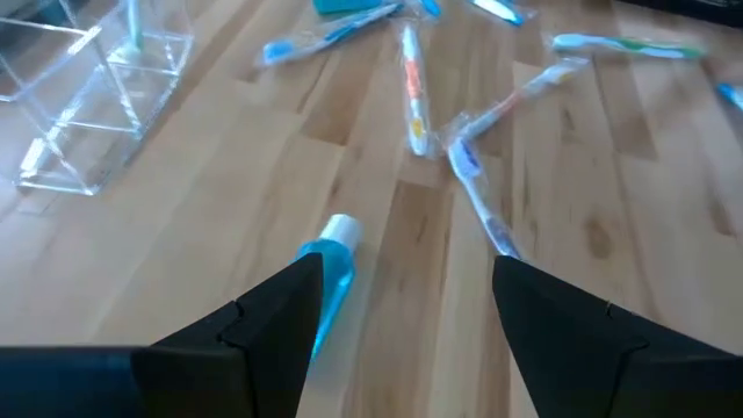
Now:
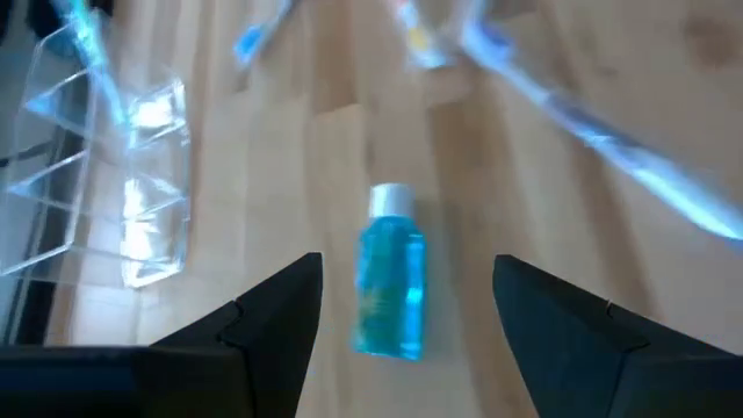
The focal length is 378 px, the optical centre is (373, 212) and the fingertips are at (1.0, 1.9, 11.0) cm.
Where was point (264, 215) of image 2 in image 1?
[210, 189]
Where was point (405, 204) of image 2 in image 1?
[351, 241]
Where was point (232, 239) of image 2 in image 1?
[168, 194]
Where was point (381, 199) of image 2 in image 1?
[334, 226]
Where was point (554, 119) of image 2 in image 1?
[489, 236]
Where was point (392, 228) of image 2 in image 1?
[334, 253]
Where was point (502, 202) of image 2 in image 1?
[427, 279]
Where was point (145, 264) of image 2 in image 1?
[54, 169]
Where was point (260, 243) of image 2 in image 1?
[195, 210]
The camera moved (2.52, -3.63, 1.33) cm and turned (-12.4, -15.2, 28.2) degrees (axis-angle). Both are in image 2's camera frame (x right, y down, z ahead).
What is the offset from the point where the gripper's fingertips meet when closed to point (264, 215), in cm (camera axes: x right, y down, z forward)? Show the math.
In image 1: (210, 189)
Lens distortion: small
Without the rotation = (210, 189) rotated by (12.4, 15.2, -28.2) degrees = (303, 165)
Parallax in y = 165 - 215 = -50 px
Pixels from centre = 165 - 212 = -47 px
Depth = (focal length * move down - pixels from centre * move ahead) / parallax = (378 * (-3.63) - (-47) * 1.33) / (-50) = (-1372.14 - (-62.51)) / (-50) = -1309.63 / (-50) = 26.2 cm
Right of the camera = (x - centre x) * depth / focal length = (264 - 373) * 26.2 / 378 = -7.6 cm
Down from the camera = (y - centre y) * depth / focal length = (215 - 212) * 26.2 / 378 = 0.2 cm
From the fingertips = (right, down, depth) - fingertips = (-7.6, 0.2, 26.2) - (1.0, 1.9, 11.0) = (-8.6, -1.7, 15.2) cm
Between the fingers? no
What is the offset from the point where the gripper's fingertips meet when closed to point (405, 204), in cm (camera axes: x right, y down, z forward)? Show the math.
In image 1: (351, 241)
Lens distortion: small
Without the rotation = (351, 241) rotated by (12.4, 15.2, -28.2) degrees = (445, 144)
Parallax in y = 144 - 204 = -60 px
Pixels from centre = 144 - 212 = -68 px
Depth = (focal length * move down - pixels from centre * move ahead) / parallax = (378 * (-3.63) - (-68) * 1.33) / (-60) = (-1372.14 - (-90.44)) / (-60) = -1281.7 / (-60) = 21.4 cm
Right of the camera = (x - centre x) * depth / focal length = (405 - 373) * 21.4 / 378 = 1.8 cm
Down from the camera = (y - centre y) * depth / focal length = (204 - 212) * 21.4 / 378 = -0.5 cm
From the fingertips = (right, down, depth) - fingertips = (1.8, -0.5, 21.4) - (1.0, 1.9, 11.0) = (0.8, -2.4, 10.4) cm
Between the fingers? no
